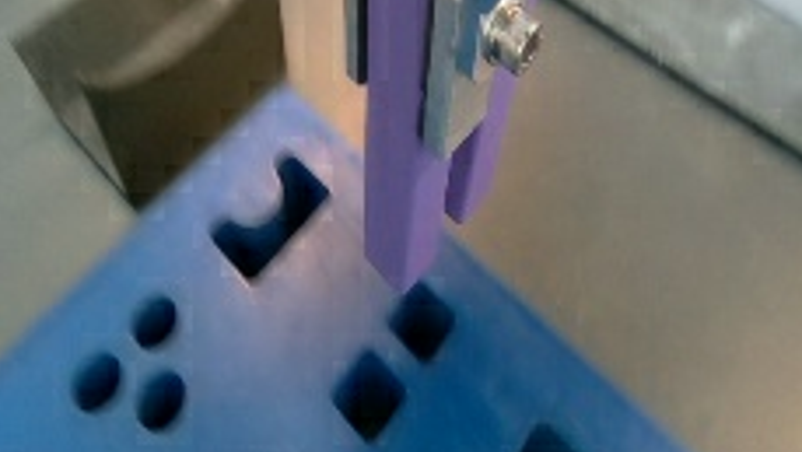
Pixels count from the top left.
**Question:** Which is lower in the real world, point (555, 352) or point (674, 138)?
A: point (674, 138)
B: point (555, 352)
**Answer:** A

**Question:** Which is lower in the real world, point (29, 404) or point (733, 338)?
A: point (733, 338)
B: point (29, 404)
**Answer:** A

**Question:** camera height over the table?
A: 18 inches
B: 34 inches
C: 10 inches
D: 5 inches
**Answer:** C

